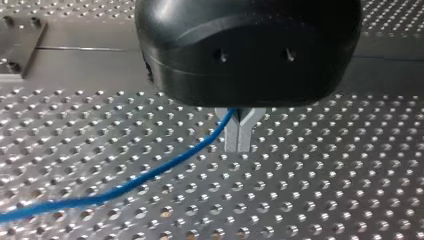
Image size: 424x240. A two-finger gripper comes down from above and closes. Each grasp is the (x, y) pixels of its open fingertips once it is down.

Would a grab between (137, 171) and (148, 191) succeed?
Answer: Yes

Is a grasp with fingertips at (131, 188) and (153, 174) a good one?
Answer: No

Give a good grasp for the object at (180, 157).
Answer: [[137, 152], [162, 207]]

